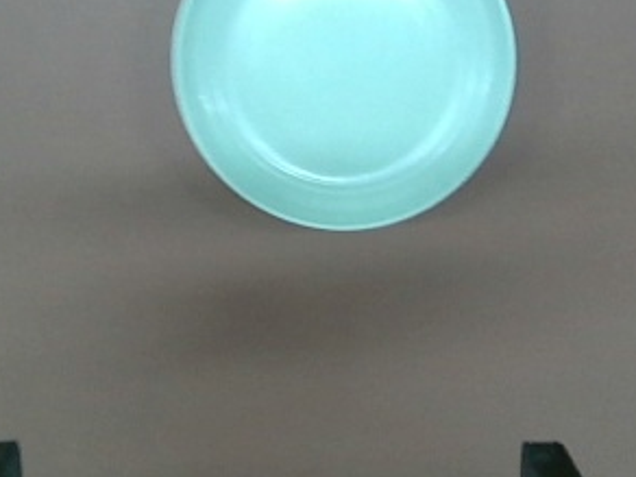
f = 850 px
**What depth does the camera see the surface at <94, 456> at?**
Around 57.6 cm.

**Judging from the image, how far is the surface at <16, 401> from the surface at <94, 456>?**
I get 6.3 cm.

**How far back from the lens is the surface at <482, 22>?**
It's 48.4 cm away.

